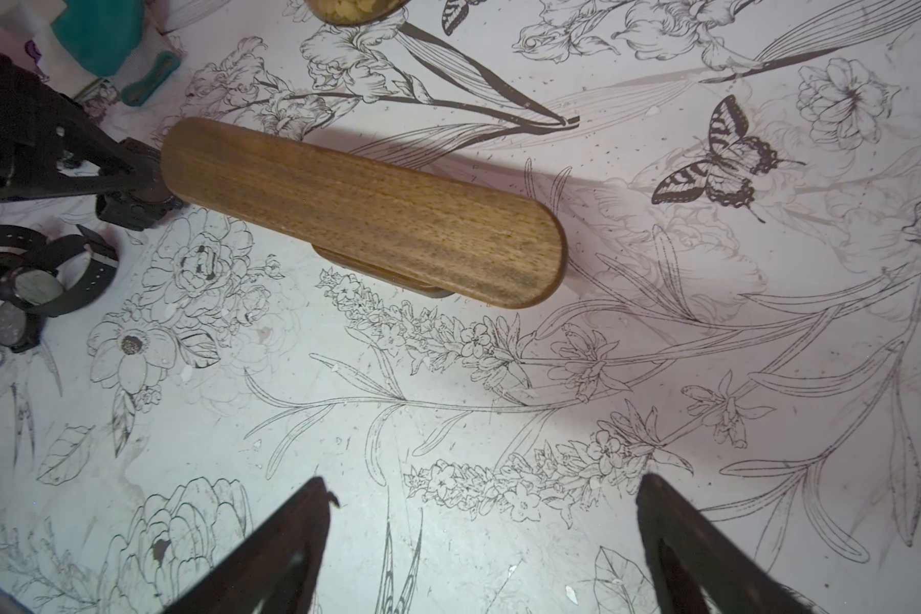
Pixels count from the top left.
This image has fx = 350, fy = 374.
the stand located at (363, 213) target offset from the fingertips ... 6.3 cm left, 4.7 cm up and 11.4 cm forward
